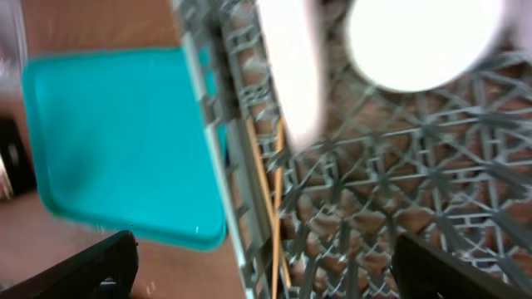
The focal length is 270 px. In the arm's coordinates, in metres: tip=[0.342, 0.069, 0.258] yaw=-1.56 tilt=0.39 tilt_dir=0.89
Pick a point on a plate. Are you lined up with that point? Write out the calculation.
Plate: at (291, 66)
Going straight down, the gripper lands at: (326, 141)
Offset right in the picture ≈ -0.006 m
Offset up in the picture ≈ 0.069 m
Picture right, in the arm's axes = (cos(yaw), sin(yaw)) = (cos(-1.56), sin(-1.56)) = (0.011, -1.000)
Picture up, in the arm's axes = (-sin(yaw), cos(yaw)) = (1.000, 0.011)
Move = offset right * picture right + offset up * picture up = -0.006 * (0.011, -1.000) + 0.069 * (1.000, 0.011) = (0.069, 0.007) m
New position = tip + move = (0.342, 0.069) + (0.069, 0.007) = (0.411, 0.076) m
Distance to move = sqrt(0.069^2 + 0.007^2) = 0.069 m
Lined up (within 0.02 m)? 0.069 >= 0.02, so no
